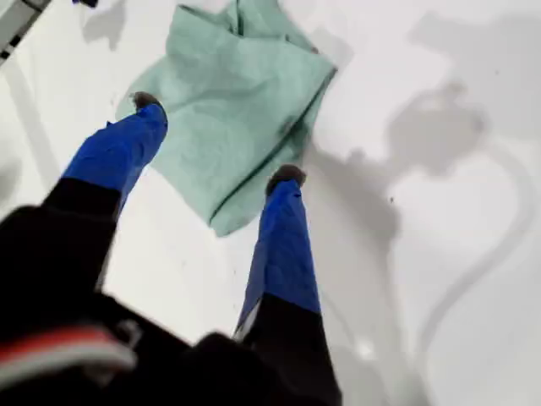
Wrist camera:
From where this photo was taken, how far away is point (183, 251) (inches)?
14.7 inches.
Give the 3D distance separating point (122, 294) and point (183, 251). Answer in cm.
7.8 centimetres.
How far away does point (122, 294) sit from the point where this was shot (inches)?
15.5 inches.
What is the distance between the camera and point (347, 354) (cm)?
31.1 centimetres.
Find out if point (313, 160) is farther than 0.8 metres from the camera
No.
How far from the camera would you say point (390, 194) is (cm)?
30.5 centimetres.
